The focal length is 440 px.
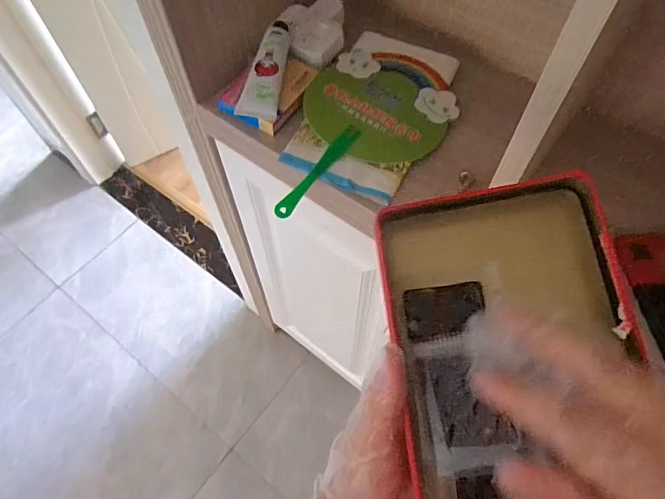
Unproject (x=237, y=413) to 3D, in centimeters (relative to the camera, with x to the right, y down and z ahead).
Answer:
(-27.3, 47.4, 128.1)

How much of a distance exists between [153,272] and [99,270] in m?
0.20

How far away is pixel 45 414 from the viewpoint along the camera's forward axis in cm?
128.5

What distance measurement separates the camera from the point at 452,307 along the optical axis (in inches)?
9.53

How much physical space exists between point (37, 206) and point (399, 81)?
1669mm

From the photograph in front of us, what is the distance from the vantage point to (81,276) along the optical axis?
153.2 centimetres

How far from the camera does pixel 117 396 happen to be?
4.280 feet

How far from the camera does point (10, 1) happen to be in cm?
119.4

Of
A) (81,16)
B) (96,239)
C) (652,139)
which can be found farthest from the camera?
(96,239)

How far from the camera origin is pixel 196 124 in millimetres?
651

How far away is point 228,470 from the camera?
3.946ft

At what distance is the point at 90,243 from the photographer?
160.6cm

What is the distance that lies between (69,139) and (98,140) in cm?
10.5

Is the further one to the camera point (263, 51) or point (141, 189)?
point (141, 189)

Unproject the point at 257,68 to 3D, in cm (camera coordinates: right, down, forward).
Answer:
(-9.7, -23.2, 57.0)

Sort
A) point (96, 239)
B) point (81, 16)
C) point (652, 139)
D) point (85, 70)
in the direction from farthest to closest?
1. point (96, 239)
2. point (85, 70)
3. point (81, 16)
4. point (652, 139)

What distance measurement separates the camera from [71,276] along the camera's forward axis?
153.7cm

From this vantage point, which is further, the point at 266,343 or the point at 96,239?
the point at 96,239

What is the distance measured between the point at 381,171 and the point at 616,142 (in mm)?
301

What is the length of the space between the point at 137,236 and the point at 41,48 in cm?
64.2

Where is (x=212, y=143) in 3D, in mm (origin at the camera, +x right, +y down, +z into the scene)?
(-181, -160, 667)

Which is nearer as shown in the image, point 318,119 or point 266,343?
point 318,119

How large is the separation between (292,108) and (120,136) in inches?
53.21
